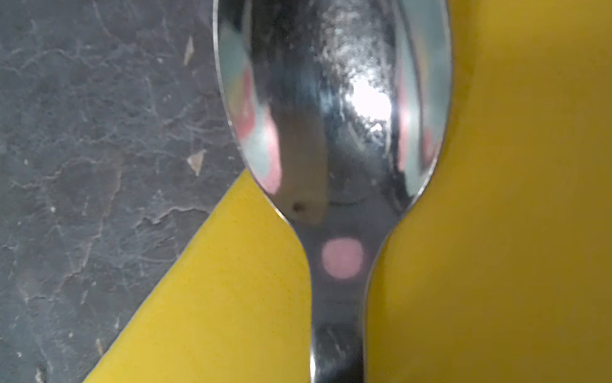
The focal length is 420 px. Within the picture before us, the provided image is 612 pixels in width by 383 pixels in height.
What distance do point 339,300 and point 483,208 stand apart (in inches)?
1.29

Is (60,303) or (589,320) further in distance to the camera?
(60,303)

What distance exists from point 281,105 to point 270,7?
1.6 cm

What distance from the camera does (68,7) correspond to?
0.116 meters

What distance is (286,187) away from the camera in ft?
0.271

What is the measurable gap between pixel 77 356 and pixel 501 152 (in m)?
0.134

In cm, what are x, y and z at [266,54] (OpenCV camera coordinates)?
(-0.7, -2.3, 7.8)

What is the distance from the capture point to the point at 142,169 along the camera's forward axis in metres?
0.114

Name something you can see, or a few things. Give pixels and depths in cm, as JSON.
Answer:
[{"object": "spoon", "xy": [335, 40], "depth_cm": 7.4}, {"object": "yellow paper napkin", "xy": [597, 234], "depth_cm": 7.1}]

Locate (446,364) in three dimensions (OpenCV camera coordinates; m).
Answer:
(0.030, 0.034, 0.085)

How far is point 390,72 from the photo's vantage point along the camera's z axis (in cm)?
7.2

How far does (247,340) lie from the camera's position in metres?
0.106

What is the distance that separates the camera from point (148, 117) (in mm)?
111

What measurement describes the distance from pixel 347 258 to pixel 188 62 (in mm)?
58

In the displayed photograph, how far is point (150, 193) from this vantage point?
0.114 meters

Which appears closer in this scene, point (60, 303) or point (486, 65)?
point (486, 65)

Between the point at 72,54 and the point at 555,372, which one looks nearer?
the point at 555,372

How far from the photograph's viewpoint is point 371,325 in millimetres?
90
